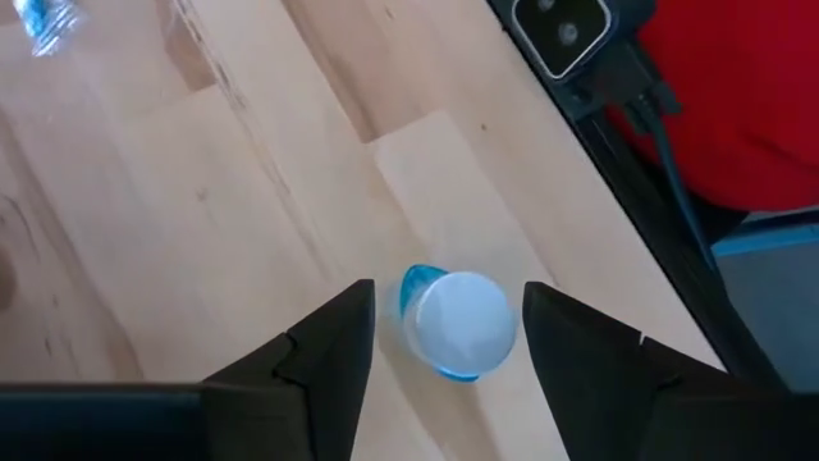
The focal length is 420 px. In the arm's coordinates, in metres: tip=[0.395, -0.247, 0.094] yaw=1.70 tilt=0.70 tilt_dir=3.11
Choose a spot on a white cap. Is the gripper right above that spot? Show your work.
White cap: pixel (458, 323)
Where the gripper would land: (450, 306)
Error right in the image ≈ -0.001 m
Error up in the image ≈ -0.006 m
Image right, in the arm's axes = (cos(yaw), sin(yaw)) = (cos(1.70), sin(1.70)) = (-0.129, 0.992)
Image up, in the arm's axes = (-sin(yaw), cos(yaw)) = (-0.992, -0.129)
Move = error right × image right + error up × image up = -0.001 × (-0.129, 0.992) + (-0.006) × (-0.992, -0.129) = (0.006, 0.000) m
Target = tip + move = (0.395, -0.247) + (0.006, 0.000) = (0.401, -0.247) m
Distance to move = √(0.006² + 0.000²) = 0.006 m
Lined up (within 0.02 m)? 0.006 < 0.02, so yes
